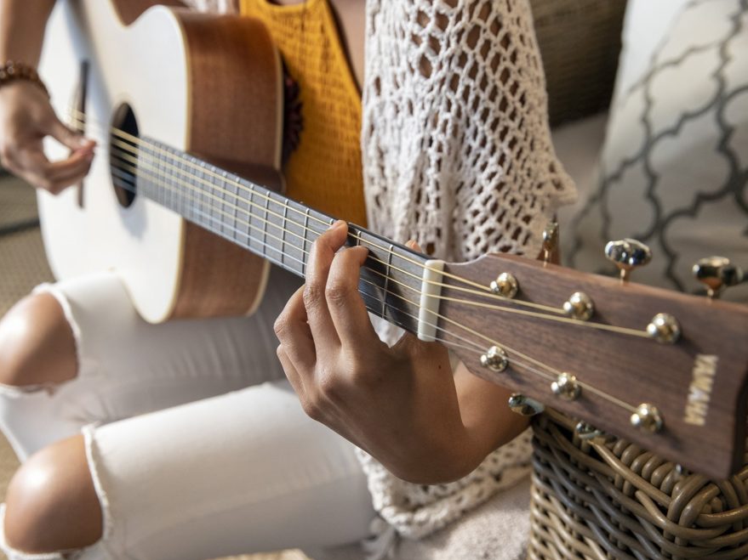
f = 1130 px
The beaded bracelet sits 131 cm from the camera.
Between the guitar neck and the point at (x=522, y=357), the more distant from the lens is the guitar neck.
In this image, the depth of the white ripped jeans is roughly 106 cm.
